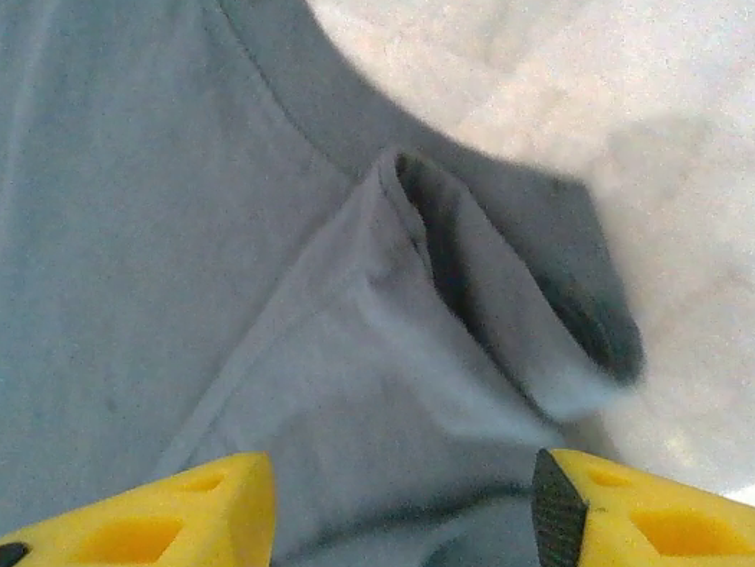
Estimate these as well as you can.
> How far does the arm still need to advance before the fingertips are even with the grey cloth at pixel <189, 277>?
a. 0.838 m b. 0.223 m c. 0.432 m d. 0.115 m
d.
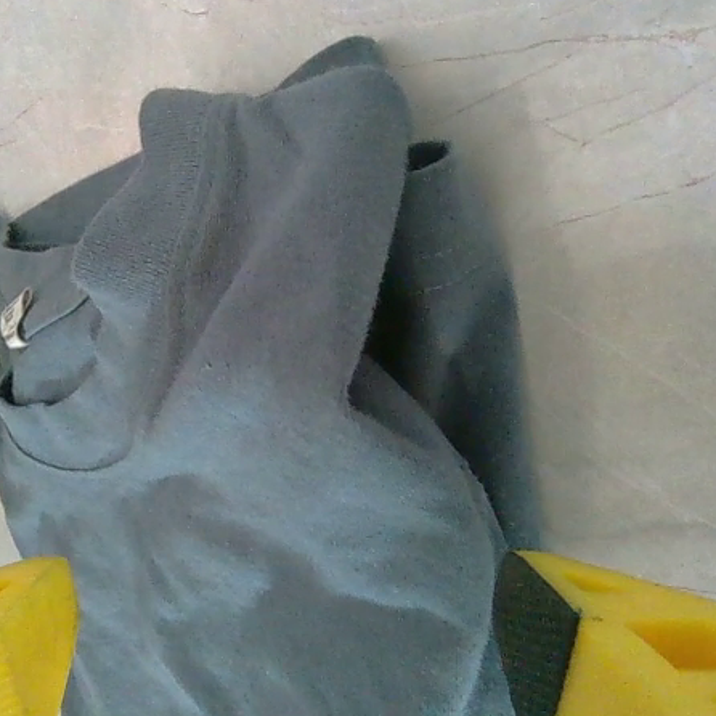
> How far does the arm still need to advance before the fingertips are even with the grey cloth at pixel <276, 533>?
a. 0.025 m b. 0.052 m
b.
